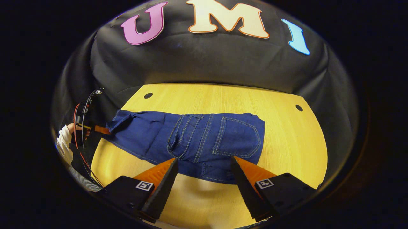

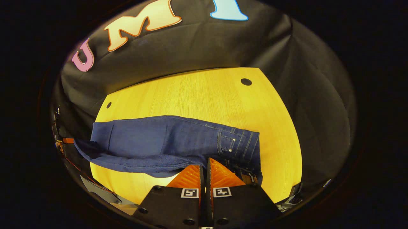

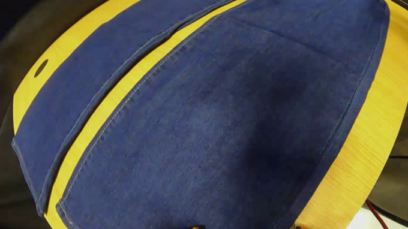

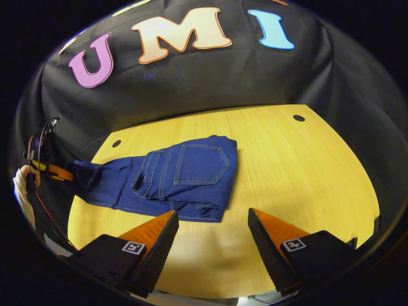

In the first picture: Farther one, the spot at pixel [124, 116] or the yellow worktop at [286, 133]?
the spot at pixel [124, 116]
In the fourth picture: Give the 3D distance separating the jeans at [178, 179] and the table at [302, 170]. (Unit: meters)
~0.327 m
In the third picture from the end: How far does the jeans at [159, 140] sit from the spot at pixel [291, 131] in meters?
~0.495 m
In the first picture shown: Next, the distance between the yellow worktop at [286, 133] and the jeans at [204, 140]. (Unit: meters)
~0.330 m
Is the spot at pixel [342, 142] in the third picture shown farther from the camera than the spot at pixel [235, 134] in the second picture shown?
no
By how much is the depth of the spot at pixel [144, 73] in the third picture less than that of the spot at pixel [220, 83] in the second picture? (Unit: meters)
0.264 m
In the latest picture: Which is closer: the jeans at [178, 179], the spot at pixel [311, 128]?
the jeans at [178, 179]
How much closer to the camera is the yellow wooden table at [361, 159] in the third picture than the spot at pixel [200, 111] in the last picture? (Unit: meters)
0.500 m
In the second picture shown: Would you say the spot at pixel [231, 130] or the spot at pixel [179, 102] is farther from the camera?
the spot at pixel [179, 102]
